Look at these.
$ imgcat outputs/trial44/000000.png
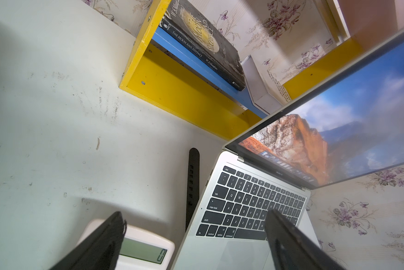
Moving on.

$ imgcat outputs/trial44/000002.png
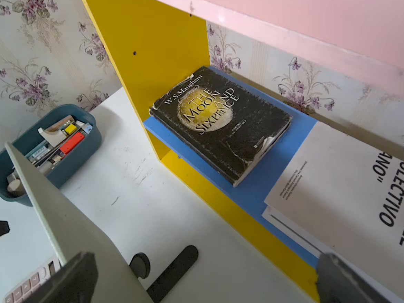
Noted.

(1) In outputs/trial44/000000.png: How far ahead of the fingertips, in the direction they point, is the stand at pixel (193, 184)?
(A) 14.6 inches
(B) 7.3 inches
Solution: (B) 7.3 inches
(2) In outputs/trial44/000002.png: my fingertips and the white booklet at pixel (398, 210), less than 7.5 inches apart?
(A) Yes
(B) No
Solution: (B) No
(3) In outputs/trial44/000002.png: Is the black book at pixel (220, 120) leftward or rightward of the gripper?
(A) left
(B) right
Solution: (B) right
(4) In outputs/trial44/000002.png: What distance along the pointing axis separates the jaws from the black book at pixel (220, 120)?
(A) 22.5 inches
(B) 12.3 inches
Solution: (B) 12.3 inches
